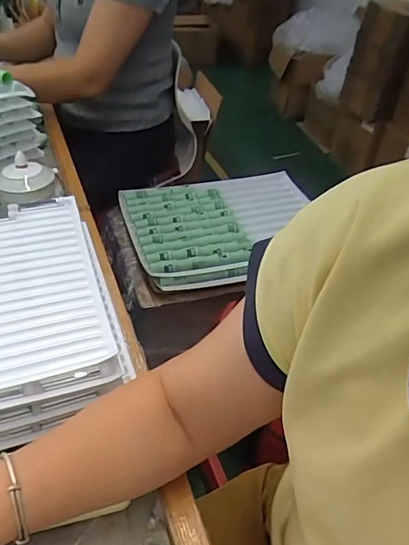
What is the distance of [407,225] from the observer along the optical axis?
0.718 feet

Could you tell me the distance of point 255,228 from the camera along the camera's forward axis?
3.436ft

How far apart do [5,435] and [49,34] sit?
3.900 feet

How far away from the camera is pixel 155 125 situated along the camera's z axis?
122.6cm

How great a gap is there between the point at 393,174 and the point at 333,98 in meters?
2.476

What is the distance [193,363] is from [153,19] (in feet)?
2.975

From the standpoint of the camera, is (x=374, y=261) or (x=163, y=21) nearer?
(x=374, y=261)

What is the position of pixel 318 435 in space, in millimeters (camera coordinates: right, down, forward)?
(64, 92, 260)

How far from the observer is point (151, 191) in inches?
44.00

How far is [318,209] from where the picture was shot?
0.270 m

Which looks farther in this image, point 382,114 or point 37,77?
point 382,114

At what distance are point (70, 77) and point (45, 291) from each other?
28.72 inches

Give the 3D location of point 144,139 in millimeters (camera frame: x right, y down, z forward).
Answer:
(-161, -354, 1230)

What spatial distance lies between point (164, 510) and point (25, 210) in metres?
0.430

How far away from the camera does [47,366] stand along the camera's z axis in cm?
42.4

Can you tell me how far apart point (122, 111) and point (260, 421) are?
0.976 metres

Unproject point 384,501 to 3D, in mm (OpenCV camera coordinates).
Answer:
(89, 113, 228)

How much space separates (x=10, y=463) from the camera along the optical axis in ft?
1.114

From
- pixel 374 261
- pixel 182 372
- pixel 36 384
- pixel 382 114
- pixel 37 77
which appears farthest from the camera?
pixel 382 114

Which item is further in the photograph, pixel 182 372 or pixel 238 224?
pixel 238 224

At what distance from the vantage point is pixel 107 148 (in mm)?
1194

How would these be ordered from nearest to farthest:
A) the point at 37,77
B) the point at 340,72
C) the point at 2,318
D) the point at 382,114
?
the point at 2,318, the point at 37,77, the point at 382,114, the point at 340,72

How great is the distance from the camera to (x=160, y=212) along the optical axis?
1.056 meters
